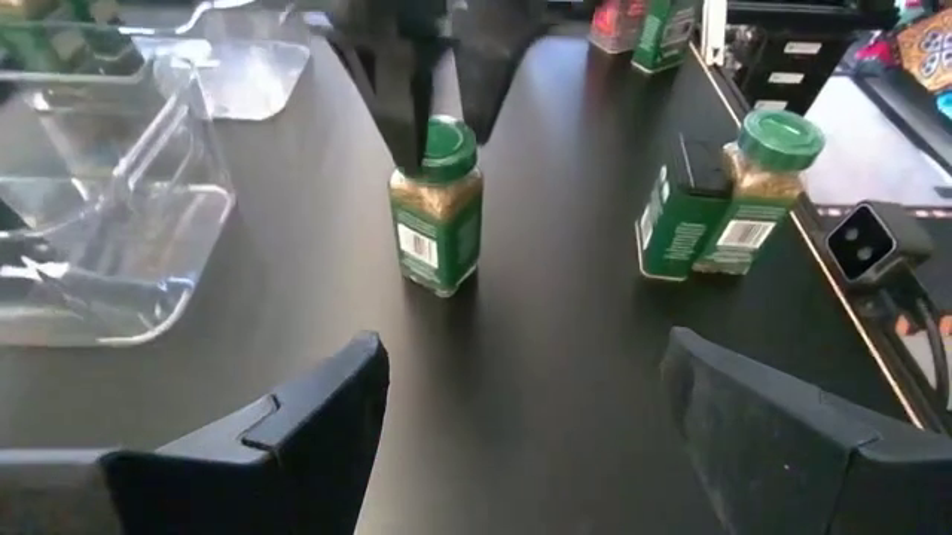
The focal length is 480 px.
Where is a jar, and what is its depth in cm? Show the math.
Location: (438, 195)
Edge pixels: (391, 206), (481, 206)
Size in the image = 481 - 391 = 90 px
Actual size: about 5.1 cm
Depth = focal length * actual size / size in the image = 480 * 5.1 / 90 = 27.2 cm
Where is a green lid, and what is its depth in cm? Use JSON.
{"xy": [781, 141], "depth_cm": 26.6}
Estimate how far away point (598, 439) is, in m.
0.266
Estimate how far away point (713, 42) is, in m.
0.545
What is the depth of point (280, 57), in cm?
44.7
